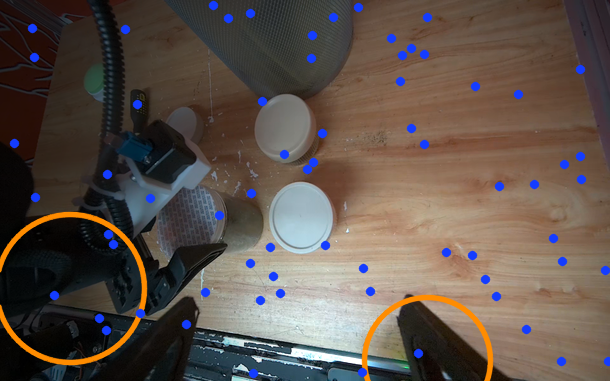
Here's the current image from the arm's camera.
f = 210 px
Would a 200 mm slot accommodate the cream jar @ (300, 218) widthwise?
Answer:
Yes.
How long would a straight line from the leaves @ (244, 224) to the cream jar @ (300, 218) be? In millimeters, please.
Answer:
78 mm.
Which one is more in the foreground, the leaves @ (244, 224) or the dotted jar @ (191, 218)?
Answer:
The dotted jar.
